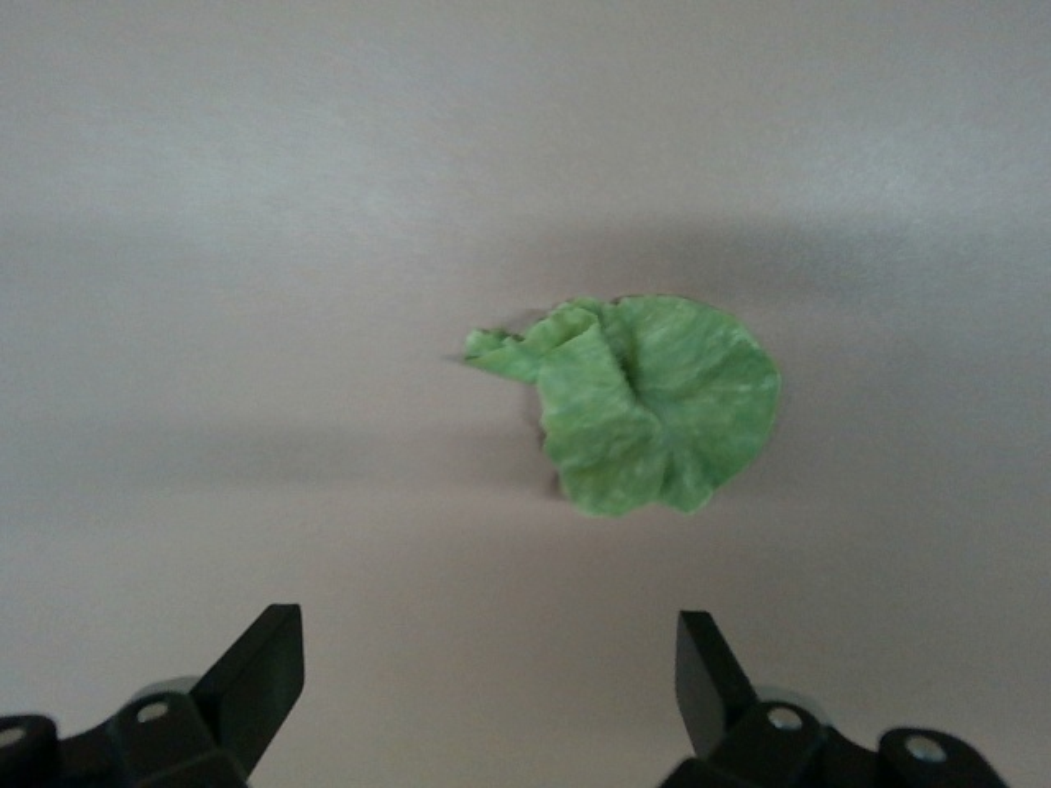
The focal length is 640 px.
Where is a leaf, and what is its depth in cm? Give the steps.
Position in the image: (659, 389)
Endpoints: (573, 300), (714, 487)
Apparent size = √((714 − 573)² + (487 − 300)²) = 234 px
True size ≈ 11.5 cm
Distance from the camera = focal length × true size / apparent size = 640 × 11.5 / 234 = 31.5 cm
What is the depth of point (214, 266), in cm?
28.5
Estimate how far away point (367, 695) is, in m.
0.346
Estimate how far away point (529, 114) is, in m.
0.268
